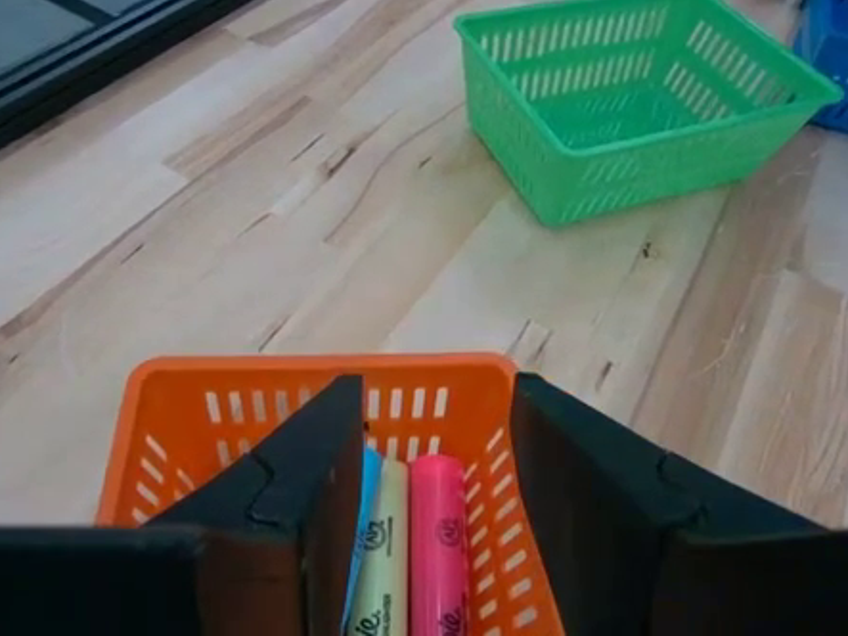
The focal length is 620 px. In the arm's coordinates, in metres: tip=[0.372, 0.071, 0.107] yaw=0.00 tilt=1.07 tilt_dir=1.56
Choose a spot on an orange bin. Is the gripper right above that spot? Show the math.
Orange bin: at (169, 433)
Spot straight below the gripper: (415, 579)
Error right in the image ≈ -0.074 m
Error up in the image ≈ 0.033 m
Image right, in the arm's axes = (cos(yaw), sin(yaw)) = (cos(0.00), sin(0.00)) = (1.000, 0.000)
Image up, in the arm's axes = (-sin(yaw), cos(yaw)) = (0.000, 1.000)
Move = error right * image right + error up * image up = -0.074 * (1.000, 0.000) + 0.033 * (0.000, 1.000) = (-0.074, 0.033) m
New position = tip + move = (0.372, 0.071) + (-0.074, 0.033) = (0.298, 0.104) m
Length of the move = sqrt((-0.074)^2 + 0.033^2) = 0.081 m
Lined up (within 0.02 m)? 0.081 >= 0.02, so no
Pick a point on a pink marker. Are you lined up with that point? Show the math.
Pink marker: at (437, 550)
Spot straight below the gripper: (415, 579)
Error right in the image ≈ 0.007 m
Error up in the image ≈ 0.007 m
Image right, in the arm's axes = (cos(yaw), sin(yaw)) = (cos(0.00), sin(0.00)) = (1.000, 0.000)
Image up, in the arm's axes = (-sin(yaw), cos(yaw)) = (0.000, 1.000)
Move = error right * image right + error up * image up = 0.007 * (1.000, 0.000) + 0.007 * (0.000, 1.000) = (0.007, 0.007) m
New position = tip + move = (0.372, 0.071) + (0.007, 0.007) = (0.379, 0.078) m
Length of the move = sqrt(0.007^2 + 0.007^2) = 0.010 m
Lined up (within 0.02 m)? 0.010 < 0.02, so yes
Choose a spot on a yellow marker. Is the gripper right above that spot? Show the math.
Yellow marker: at (391, 550)
Spot straight below the gripper: (415, 579)
Error right in the image ≈ -0.007 m
Error up in the image ≈ 0.007 m
Image right, in the arm's axes = (cos(yaw), sin(yaw)) = (cos(0.00), sin(0.00)) = (1.000, 0.000)
Image up, in the arm's axes = (-sin(yaw), cos(yaw)) = (0.000, 1.000)
Move = error right * image right + error up * image up = -0.007 * (1.000, 0.000) + 0.007 * (0.000, 1.000) = (-0.007, 0.007) m
New position = tip + move = (0.372, 0.071) + (-0.007, 0.007) = (0.365, 0.078) m
Length of the move = sqrt((-0.007)^2 + 0.007^2) = 0.010 m
Lined up (within 0.02 m)? 0.010 < 0.02, so yes
